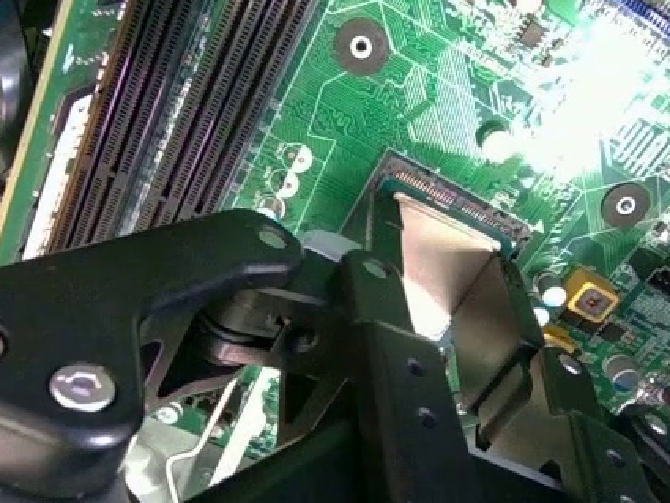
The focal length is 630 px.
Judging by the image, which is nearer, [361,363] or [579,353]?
[361,363]

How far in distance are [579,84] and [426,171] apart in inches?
1.57

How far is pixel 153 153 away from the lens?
0.153 meters

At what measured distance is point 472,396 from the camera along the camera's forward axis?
0.130 m

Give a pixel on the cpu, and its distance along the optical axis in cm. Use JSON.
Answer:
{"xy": [432, 259], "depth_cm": 15.4}

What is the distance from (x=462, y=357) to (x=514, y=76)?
0.214 feet

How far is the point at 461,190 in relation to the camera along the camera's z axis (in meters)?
0.152

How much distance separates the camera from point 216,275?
0.095 metres

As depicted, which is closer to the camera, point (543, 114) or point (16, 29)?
point (16, 29)

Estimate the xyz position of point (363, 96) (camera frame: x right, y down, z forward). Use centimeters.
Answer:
(0.7, -3.5, 14.6)

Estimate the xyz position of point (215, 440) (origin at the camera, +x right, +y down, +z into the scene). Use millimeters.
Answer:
(-36, 58, 190)

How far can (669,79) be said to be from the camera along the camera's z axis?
0.453ft

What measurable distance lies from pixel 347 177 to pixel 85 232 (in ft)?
0.215

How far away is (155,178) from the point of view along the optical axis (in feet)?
0.502

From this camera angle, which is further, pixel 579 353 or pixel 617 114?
pixel 579 353

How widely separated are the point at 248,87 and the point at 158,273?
6.5 cm

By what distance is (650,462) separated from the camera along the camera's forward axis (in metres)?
0.110

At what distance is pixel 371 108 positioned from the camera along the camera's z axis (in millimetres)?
147
